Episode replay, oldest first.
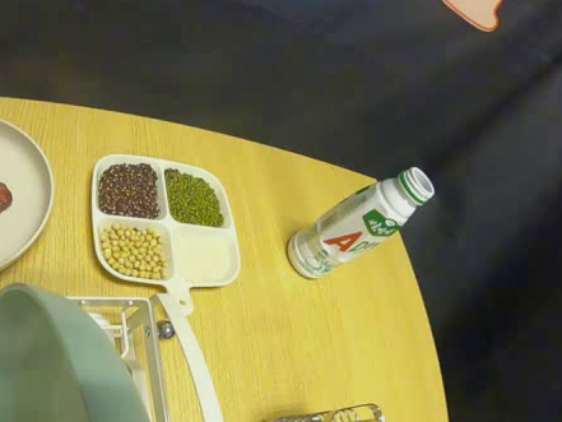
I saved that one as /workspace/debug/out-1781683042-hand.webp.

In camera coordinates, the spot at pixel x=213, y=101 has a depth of 64 centimeters.
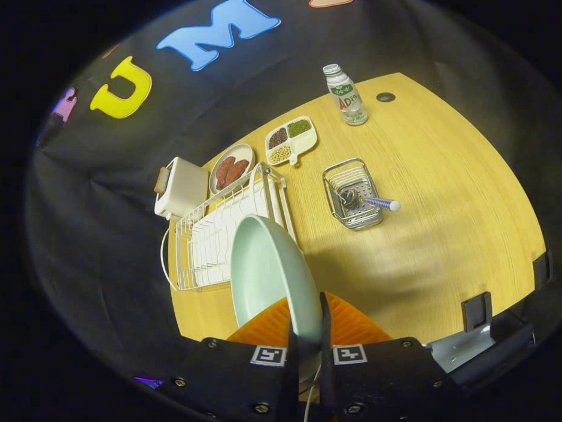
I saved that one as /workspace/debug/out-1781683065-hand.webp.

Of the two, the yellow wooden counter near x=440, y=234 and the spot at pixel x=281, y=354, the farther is the yellow wooden counter near x=440, y=234.
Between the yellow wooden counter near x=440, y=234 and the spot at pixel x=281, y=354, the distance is 33 centimeters.
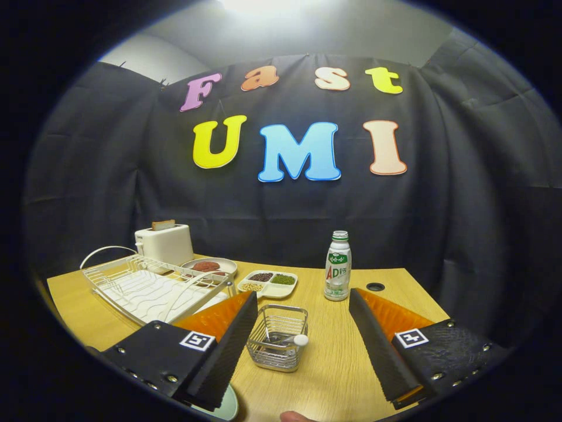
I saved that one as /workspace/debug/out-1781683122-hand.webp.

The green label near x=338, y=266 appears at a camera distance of 41 centimeters.
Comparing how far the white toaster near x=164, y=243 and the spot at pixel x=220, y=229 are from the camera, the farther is the spot at pixel x=220, y=229.
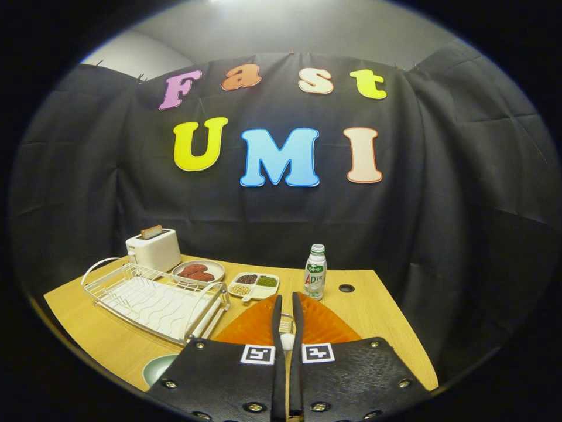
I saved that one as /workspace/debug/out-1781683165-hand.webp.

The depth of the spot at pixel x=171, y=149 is 80 centimeters.
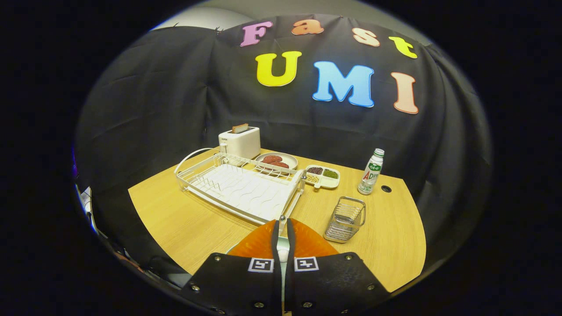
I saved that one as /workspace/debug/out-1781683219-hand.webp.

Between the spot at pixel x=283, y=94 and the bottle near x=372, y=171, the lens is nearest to the bottle near x=372, y=171.
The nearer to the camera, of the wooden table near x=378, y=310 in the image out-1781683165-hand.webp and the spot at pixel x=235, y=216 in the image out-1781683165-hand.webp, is the wooden table near x=378, y=310 in the image out-1781683165-hand.webp.
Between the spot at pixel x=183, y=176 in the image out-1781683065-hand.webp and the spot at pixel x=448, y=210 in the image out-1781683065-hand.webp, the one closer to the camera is the spot at pixel x=448, y=210 in the image out-1781683065-hand.webp.
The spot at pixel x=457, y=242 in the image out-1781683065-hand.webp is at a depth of 23 centimeters.
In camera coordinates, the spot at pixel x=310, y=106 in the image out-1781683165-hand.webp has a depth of 75 centimeters.
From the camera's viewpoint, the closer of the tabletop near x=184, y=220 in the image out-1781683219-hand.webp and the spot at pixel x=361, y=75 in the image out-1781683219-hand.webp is the tabletop near x=184, y=220 in the image out-1781683219-hand.webp.
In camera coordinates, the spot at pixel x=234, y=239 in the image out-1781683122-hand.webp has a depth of 83 centimeters.
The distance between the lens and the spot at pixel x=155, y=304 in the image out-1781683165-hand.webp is 40 centimeters.
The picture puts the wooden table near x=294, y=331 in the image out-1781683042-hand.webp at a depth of 46 centimeters.
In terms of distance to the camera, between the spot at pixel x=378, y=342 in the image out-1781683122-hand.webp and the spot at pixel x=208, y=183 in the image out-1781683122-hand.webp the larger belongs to the spot at pixel x=208, y=183 in the image out-1781683122-hand.webp.
